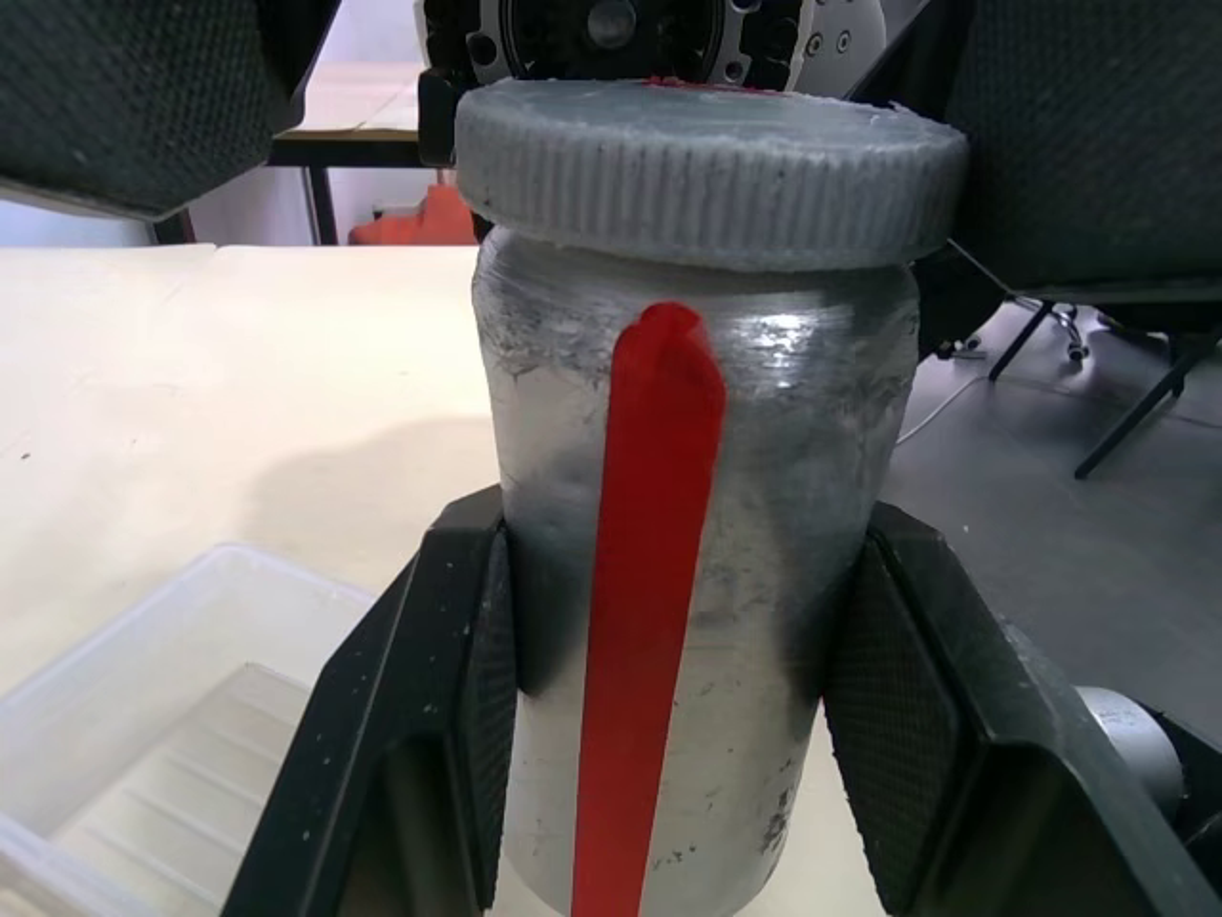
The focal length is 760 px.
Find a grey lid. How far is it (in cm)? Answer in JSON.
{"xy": [638, 170], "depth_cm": 5.8}
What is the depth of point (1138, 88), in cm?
5.7
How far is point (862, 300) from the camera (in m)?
0.066
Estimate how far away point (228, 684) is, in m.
0.256
